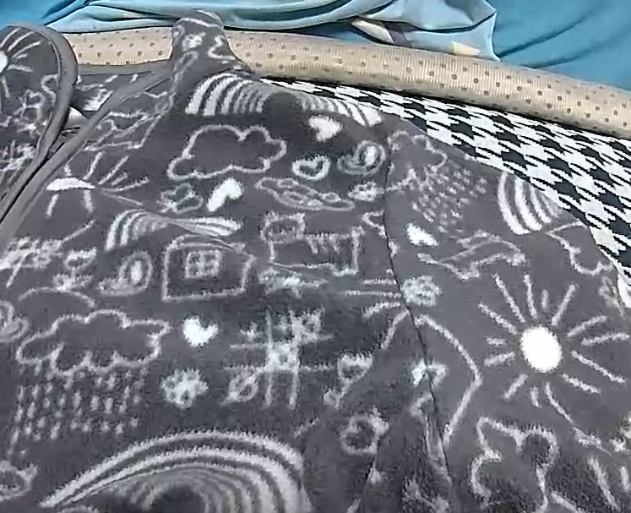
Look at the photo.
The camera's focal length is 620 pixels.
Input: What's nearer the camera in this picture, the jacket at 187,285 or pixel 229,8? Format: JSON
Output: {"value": "jacket at 187,285"}
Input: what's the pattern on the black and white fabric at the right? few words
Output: Houndstooth check
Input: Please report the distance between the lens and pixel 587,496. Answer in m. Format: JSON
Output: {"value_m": 0.143}
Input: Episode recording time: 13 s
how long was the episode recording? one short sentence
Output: The episode recording was 13 s long.
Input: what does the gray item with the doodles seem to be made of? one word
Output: Fleece
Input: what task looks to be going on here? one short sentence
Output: A garment seems to be laid out for folding or tidying.
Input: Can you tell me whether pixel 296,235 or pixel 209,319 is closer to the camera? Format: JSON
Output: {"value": "pixel 209,319"}
